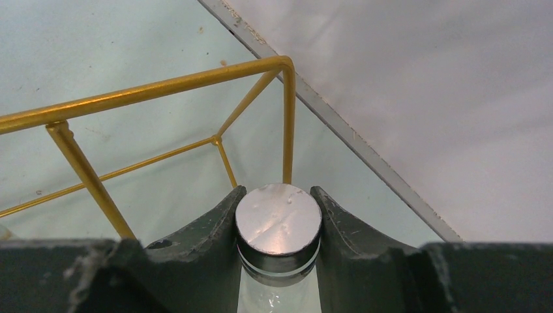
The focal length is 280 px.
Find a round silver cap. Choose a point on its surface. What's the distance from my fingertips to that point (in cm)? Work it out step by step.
Where the fingertips would meet: pixel (277, 190), depth ≈ 14.9 cm
Round silver cap: pixel (279, 218), depth ≈ 10.4 cm
Ahead = object depth - fingertip depth = 10.4 - 14.9 = -4.5 cm
Right of the fingertips ≈ 0.1 cm
Down from the fingertips ≈ 0.5 cm
Straight-line distance = √(ahead² + right² + down²) = √((-4.5)² + 0.1² + 0.5²) = 4.5 cm
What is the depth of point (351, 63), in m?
0.285
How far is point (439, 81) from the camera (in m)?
0.237
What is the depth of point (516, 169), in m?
0.260
